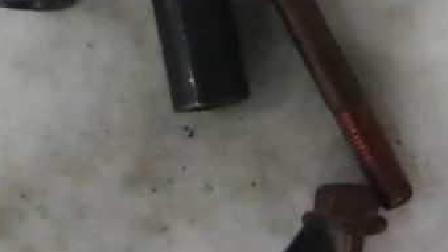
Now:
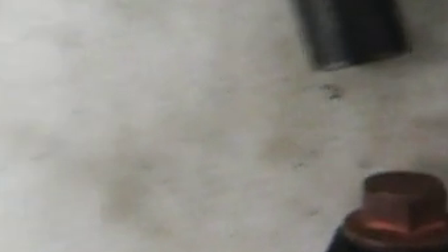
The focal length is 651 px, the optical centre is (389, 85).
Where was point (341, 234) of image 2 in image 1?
on the gripper
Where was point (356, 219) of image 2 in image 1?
on the gripper
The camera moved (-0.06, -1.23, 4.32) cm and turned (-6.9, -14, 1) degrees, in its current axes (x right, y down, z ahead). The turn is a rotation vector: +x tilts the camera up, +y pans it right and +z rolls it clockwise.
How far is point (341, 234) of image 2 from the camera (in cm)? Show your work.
In image 1: it moves with the camera, so can't triangulate
Estimated depth ≈ 10.8 cm
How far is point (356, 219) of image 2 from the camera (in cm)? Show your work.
In image 1: it moves with the camera, so can't triangulate
Estimated depth ≈ 11.1 cm
